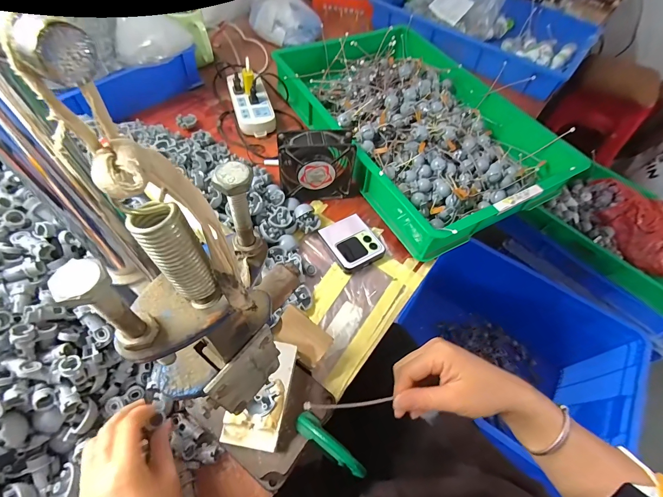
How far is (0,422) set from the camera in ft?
0.954

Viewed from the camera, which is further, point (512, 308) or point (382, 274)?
point (512, 308)

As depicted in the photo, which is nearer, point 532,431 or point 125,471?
point 125,471

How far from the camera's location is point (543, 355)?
1.239m

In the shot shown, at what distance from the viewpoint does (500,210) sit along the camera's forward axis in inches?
19.89

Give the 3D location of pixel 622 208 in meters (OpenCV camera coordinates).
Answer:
(1.010, -0.138, 1.133)

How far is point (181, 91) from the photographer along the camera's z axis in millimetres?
771

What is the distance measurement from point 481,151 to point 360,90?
277mm

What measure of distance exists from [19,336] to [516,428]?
0.495 metres

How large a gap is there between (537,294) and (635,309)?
275 mm

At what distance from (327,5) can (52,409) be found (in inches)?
51.33

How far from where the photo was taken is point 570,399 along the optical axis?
1116mm

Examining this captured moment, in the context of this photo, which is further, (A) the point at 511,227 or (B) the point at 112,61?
(A) the point at 511,227

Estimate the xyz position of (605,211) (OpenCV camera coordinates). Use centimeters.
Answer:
(95.5, -12.9, 113.6)

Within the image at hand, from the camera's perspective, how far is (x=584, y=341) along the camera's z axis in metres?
1.084

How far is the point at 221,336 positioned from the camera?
0.172 meters

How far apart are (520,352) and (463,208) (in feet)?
2.991

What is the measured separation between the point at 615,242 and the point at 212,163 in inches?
49.10

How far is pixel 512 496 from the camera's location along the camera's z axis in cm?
40.9

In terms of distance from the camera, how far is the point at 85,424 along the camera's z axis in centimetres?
32.3

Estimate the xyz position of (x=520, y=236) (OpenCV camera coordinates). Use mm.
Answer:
(663, -41, 1148)

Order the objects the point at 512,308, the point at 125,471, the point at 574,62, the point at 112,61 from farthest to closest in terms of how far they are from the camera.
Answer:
the point at 512,308, the point at 574,62, the point at 112,61, the point at 125,471

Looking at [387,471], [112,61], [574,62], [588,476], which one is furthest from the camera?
[574,62]
